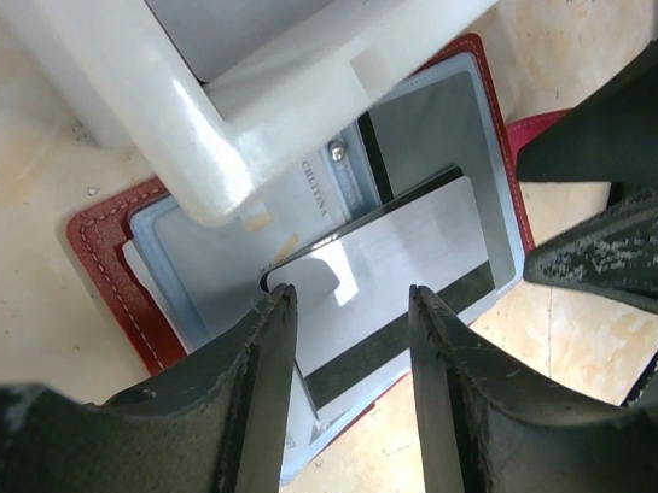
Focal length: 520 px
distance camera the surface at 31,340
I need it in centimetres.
12.9 centimetres.
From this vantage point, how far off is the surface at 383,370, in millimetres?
179 millimetres.
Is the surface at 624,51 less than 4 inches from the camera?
No.
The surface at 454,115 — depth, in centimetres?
18.4 centimetres.
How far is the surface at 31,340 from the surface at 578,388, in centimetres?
25.4 centimetres.
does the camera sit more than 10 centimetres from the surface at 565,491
No.
